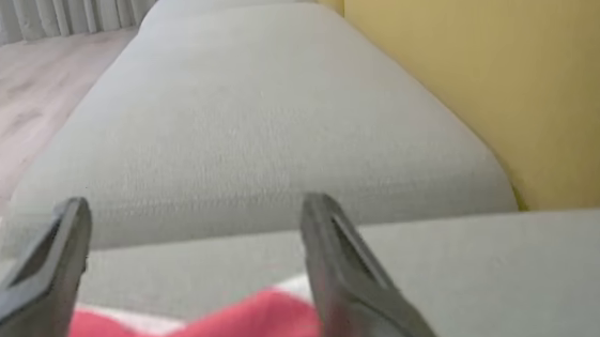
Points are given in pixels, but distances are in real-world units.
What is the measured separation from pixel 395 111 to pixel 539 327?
39.2cm

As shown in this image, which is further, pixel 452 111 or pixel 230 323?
pixel 452 111

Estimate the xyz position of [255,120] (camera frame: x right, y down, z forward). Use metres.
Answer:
(-0.053, -0.056, 0.622)

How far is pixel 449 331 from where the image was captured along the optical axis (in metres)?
0.293

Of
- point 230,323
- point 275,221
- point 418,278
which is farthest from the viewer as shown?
point 275,221

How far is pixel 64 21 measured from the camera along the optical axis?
329.0cm

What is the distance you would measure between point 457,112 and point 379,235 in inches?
15.18

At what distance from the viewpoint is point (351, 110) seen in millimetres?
658

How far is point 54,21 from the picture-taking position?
3280 mm

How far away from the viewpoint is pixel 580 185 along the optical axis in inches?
21.42

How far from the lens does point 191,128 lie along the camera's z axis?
612mm

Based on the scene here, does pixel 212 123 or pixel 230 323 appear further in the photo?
pixel 212 123

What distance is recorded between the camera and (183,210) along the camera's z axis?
523 millimetres

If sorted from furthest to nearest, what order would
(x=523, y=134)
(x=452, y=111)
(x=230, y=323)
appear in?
(x=452, y=111), (x=523, y=134), (x=230, y=323)

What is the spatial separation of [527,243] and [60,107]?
6.126 feet

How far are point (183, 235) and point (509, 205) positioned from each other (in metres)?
0.328

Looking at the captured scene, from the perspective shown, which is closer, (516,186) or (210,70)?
(516,186)

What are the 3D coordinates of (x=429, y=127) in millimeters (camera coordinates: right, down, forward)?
(139, -45, 627)

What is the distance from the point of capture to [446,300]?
1.048 feet

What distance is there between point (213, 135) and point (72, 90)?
1.763m

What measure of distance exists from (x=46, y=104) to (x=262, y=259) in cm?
187.2

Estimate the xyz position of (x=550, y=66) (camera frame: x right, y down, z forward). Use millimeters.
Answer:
(228, -95, 546)

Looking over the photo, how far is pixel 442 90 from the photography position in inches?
30.91
